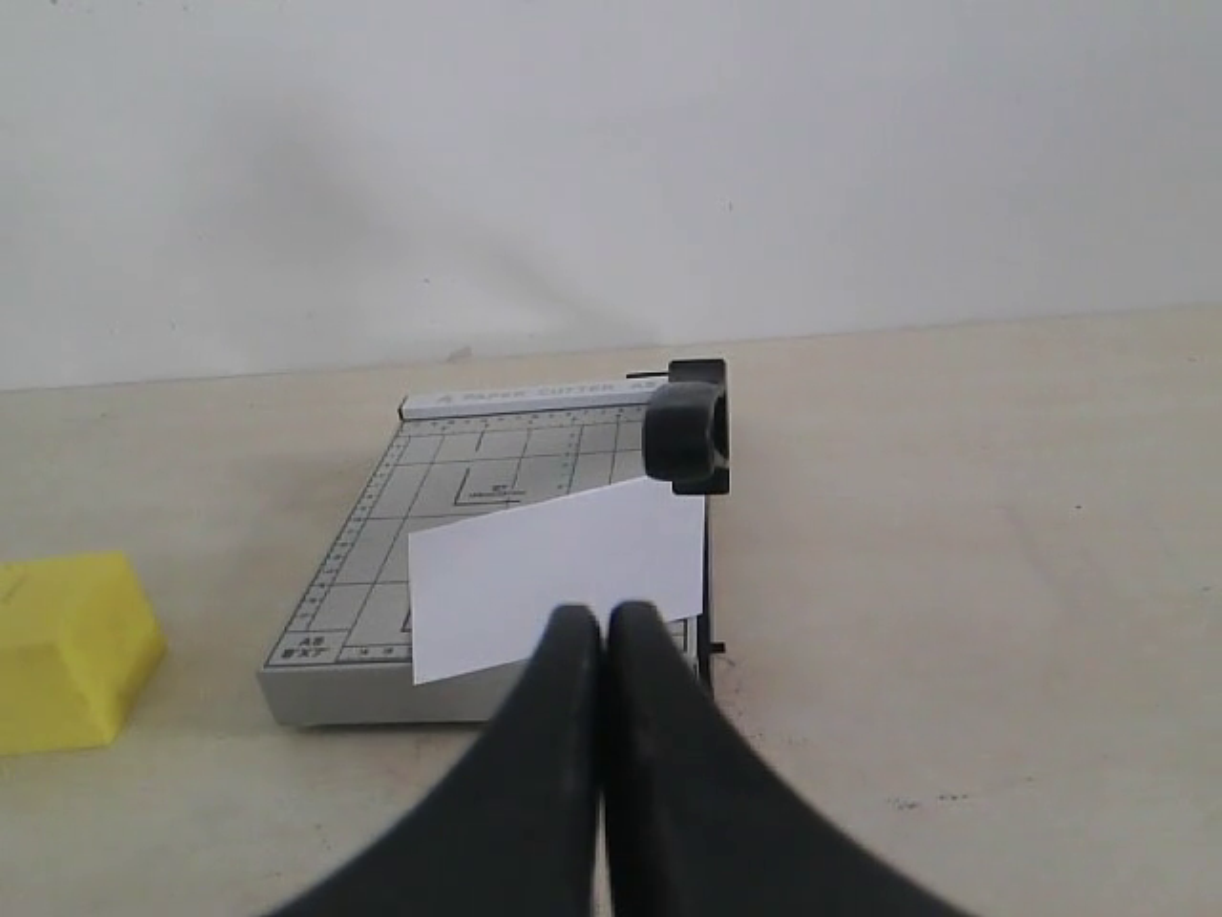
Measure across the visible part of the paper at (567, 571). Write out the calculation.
True size ~ 13.0 cm
Edges: (411, 609), (703, 539)
Size in pixels = sqrt((703 - 411)**2 + (609 - 539)**2) = 300 px
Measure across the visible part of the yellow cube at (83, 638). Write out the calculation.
True size ~ 8.2 cm
Edges: (83, 554), (83, 746)
Size in pixels = 746 - 554 = 192 px
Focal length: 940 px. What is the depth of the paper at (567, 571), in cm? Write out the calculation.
Distance from the camera = focal length * true size / size in pixels = 940 * 13.0 / 300 = 40.7 cm
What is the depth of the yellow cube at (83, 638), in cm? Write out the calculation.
Distance from the camera = focal length * true size / size in pixels = 940 * 8.2 / 192 = 40.1 cm
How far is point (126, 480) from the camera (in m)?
0.631
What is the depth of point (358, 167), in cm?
65.7
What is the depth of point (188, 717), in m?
0.422
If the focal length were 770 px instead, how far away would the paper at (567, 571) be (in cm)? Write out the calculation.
Distance from the camera = focal length * true size / size in pixels = 770 * 13.0 / 300 = 33.4 cm
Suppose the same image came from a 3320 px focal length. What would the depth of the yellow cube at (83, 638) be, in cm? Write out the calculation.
Distance from the camera = focal length * true size / size in pixels = 3320 * 8.2 / 192 = 141.8 cm
